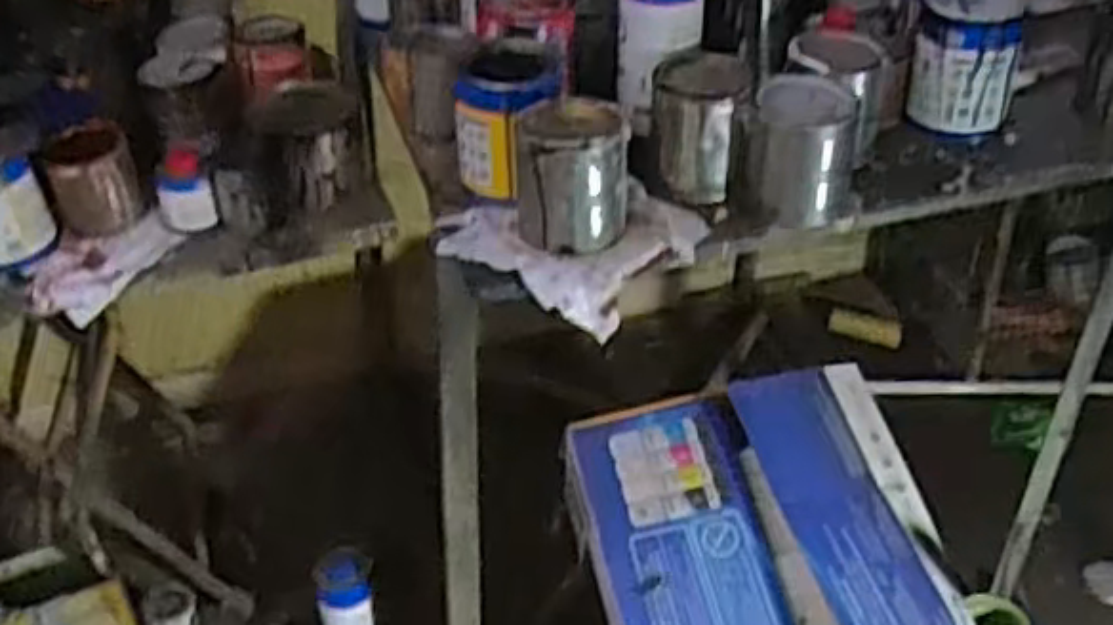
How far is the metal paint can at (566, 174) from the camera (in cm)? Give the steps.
Edge pixels: (572, 96), (572, 254)
True size ≈ 14.3 cm
Size in pixels = 254 − 96 = 158 px
Focal length ≈ 1190 px
Distance = focal length × true size ÷ size in pixels = 1190 × 14.3 ÷ 158 = 107.7 cm
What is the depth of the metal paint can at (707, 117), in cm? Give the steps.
Edge pixels: (712, 51), (678, 201)
True size ≈ 14.8 cm
Size in pixels = √((712 − 678)² + (201 − 51)²) = 154 px
Distance = focal length × true size ÷ size in pixels = 1190 × 14.8 ÷ 154 = 114.4 cm
